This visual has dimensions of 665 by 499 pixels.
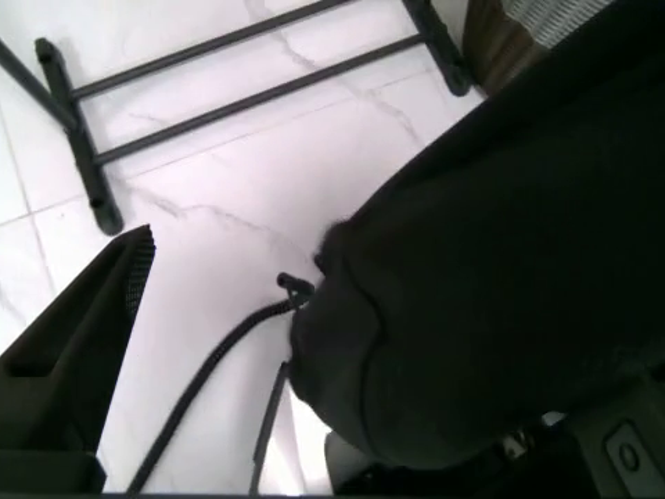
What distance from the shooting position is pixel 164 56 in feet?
2.762

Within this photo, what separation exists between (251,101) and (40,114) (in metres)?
0.391

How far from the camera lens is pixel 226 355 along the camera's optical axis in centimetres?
74.2

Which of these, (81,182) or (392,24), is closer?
(81,182)

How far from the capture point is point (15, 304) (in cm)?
71.0

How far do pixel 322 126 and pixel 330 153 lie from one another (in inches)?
2.18

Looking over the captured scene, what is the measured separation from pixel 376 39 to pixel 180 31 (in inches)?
15.30

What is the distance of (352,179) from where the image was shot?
841 mm

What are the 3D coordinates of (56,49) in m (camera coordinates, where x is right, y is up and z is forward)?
(-0.522, 0.379, 0.797)

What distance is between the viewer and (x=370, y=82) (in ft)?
2.917

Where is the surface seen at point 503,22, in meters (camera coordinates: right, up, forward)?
(0.281, 0.375, 0.767)

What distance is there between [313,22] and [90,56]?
441mm

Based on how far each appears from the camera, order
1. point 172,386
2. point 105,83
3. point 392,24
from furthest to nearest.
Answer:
point 392,24, point 105,83, point 172,386

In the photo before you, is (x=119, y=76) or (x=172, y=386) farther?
(x=119, y=76)

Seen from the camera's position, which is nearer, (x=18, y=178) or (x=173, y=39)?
(x=18, y=178)

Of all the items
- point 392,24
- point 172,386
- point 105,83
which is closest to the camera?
point 172,386

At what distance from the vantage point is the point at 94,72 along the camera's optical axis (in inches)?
31.99

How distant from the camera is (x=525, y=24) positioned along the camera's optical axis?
0.734 metres

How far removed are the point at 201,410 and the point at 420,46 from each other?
31.70 inches

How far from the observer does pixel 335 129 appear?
85.8 cm

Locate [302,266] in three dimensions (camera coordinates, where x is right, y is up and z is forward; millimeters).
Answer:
(-53, -31, 790)

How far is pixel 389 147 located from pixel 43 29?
0.708 m

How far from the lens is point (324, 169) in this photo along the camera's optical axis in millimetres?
837
